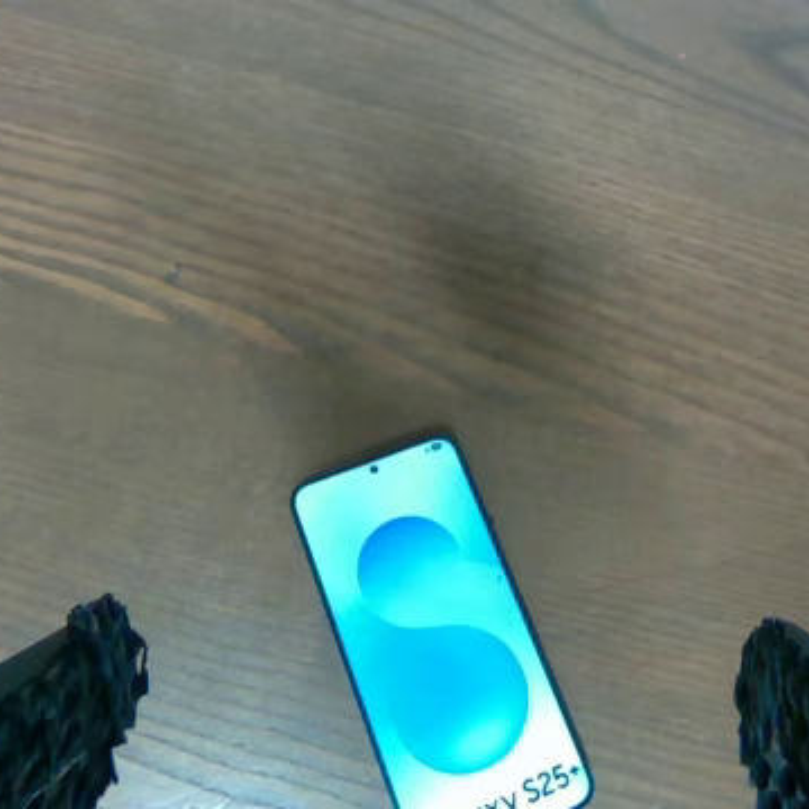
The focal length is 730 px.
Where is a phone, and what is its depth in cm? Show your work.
Pixel: (457, 688)
Opposite edges: (352, 680), (525, 611)
Apparent span = sqrt((525 - 352)^2 + (680 - 611)^2) = 186 px
Actual span: about 7.4 cm
Distance from the camera = focal length * actual span / apparent span = 730 * 7.4 / 186 = 29.0 cm
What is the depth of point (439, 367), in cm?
33.5
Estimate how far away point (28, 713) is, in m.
0.076
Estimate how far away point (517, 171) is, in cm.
37.1
